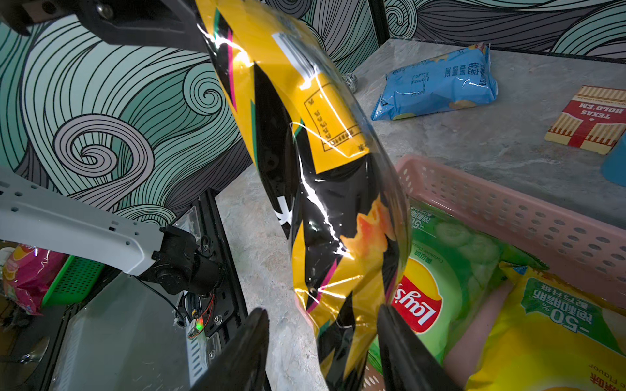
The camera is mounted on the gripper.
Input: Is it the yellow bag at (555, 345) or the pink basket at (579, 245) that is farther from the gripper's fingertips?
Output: The pink basket
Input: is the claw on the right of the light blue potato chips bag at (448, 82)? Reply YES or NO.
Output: NO
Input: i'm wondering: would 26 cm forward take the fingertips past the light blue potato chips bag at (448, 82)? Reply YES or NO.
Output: NO
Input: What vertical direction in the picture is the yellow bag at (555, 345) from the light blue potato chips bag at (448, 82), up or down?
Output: Down
